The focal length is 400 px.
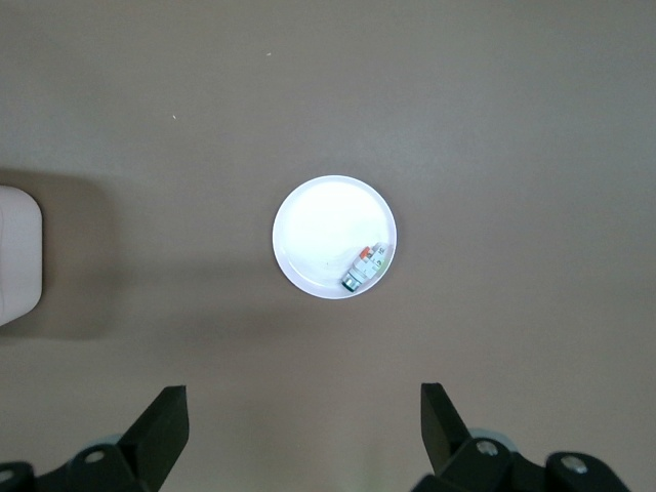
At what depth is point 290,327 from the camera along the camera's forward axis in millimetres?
624

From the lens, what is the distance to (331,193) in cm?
59.7

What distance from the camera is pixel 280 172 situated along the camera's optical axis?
1.958ft

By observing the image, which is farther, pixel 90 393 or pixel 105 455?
pixel 90 393

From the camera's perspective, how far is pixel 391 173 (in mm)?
597

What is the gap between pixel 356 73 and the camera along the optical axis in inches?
22.82

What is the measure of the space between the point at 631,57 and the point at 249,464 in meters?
0.863

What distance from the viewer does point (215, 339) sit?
62.6 cm

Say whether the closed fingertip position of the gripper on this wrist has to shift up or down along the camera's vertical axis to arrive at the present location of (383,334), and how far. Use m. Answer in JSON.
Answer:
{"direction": "down", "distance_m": 0.078}

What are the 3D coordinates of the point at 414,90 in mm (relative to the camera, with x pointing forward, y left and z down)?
(583, -124, -232)

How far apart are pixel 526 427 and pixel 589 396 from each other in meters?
0.115

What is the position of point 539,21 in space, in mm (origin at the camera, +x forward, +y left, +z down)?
(572, -305, -330)

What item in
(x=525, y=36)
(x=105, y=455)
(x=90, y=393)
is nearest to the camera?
(x=105, y=455)

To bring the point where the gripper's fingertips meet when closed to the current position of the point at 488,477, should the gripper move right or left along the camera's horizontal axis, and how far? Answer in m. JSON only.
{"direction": "right", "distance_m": 0.048}

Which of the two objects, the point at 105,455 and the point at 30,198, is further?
the point at 30,198

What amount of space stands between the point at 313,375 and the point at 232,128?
0.402m

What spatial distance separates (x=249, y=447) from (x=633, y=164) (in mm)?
750

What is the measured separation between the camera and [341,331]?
62.5cm

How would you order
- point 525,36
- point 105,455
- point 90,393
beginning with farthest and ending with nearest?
point 90,393, point 525,36, point 105,455

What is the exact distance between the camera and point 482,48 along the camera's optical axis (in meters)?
0.576

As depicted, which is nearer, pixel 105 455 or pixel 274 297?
pixel 105 455

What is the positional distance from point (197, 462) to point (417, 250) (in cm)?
50.0

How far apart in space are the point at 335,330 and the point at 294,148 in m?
0.288

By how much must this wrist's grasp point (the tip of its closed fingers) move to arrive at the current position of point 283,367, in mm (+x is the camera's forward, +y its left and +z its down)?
(468, 64, 131)

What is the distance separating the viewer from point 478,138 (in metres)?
0.591

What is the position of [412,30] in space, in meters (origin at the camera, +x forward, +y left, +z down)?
(0.573, -0.120, -0.316)

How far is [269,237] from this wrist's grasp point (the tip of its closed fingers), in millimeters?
458
